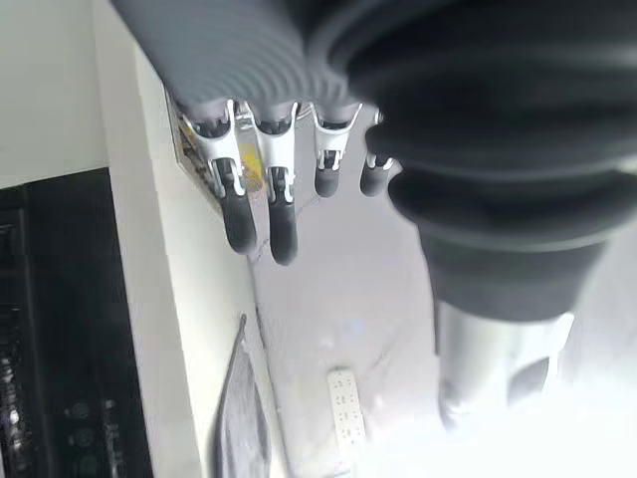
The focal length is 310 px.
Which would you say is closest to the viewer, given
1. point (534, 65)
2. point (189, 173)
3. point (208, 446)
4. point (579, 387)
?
point (534, 65)

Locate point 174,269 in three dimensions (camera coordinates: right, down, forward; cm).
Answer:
(-12.4, 0.9, 26.1)

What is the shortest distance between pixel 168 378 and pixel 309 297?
20.95 inches

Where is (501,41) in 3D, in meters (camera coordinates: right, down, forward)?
(0.023, -0.028, 0.039)

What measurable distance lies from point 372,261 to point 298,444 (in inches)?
18.44

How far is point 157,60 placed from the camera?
0.203ft

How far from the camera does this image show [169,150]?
30.7 centimetres

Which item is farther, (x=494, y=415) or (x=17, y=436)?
(x=17, y=436)

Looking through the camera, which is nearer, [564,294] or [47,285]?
[564,294]

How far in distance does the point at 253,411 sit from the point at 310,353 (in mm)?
320

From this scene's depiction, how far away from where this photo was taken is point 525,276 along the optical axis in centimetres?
6.9

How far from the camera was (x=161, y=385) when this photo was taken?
0.786 feet

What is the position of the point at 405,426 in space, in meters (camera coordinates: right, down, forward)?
(0.203, 0.404, 0.744)

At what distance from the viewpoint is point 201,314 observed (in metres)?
0.308

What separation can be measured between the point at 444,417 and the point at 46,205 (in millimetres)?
367

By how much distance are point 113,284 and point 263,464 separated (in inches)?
11.62

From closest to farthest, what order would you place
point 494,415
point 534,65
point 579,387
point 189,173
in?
point 534,65 → point 494,415 → point 189,173 → point 579,387

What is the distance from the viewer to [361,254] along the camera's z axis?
0.792m

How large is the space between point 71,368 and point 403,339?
0.665m

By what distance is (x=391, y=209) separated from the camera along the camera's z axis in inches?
32.09

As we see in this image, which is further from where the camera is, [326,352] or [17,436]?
[326,352]

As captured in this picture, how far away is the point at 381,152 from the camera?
63mm

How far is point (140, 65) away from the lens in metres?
0.282
